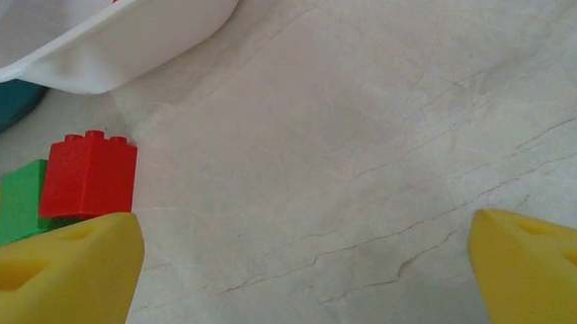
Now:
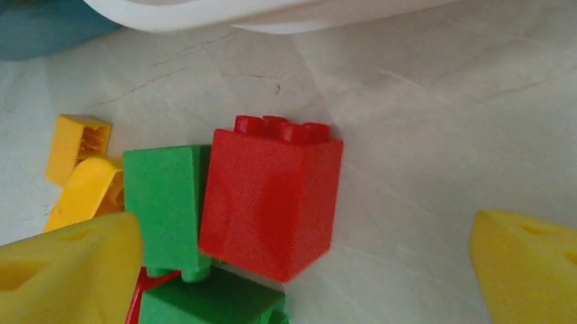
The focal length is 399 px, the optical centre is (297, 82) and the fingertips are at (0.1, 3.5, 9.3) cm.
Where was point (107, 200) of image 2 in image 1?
out of view
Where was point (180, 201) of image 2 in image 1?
[31, 194]
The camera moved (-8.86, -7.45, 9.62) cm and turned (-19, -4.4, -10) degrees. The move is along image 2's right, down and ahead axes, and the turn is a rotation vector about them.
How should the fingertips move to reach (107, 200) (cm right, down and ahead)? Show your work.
In image 1: out of view, so can't triangulate
Depth ≈ 14.5 cm
Right of the camera = (x - centre x) × depth / focal length = (107 - 297) × 14.5 / 399 = -6.9 cm
Down from the camera = (y - centre y) × depth / focal length = (200 - 82) × 14.5 / 399 = 4.3 cm
From the fingertips = (right, down, depth) - fingertips = (-6.9, 4.3, 14.5) - (0.1, 3.5, 9.3) = (-7.0, 0.8, 5.2) cm
Is that point where the fingertips would close? no
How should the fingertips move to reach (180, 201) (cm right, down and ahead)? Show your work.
In image 1: (31, 194)
Lens distortion: small
Without the rotation = (31, 194) rotated by (19, 4.4, 10) degrees = (74, 16)
Parallax in y = 16 - 201 = -185 px
Pixels from centre = 16 - 82 = -66 px
Depth = (focal length × move down - pixels from centre × move ahead) / parallax = (399 × (-7.45) - (-66) × 9.62) / (-185) = (-2972.55 - (-634.92)) / (-185) = -2337.63 / (-185) = 12.6 cm
Right of the camera = (x - centre x) × depth / focal length = (180 - 297) × 12.6 / 399 = -3.7 cm
Down from the camera = (y - centre y) × depth / focal length = (201 - 82) × 12.6 / 399 = 3.8 cm
From the fingertips = (right, down, depth) - fingertips = (-3.7, 3.8, 12.6) - (0.1, 3.5, 9.3) = (-3.8, 0.3, 3.3) cm
Is that point where the fingertips would close? no
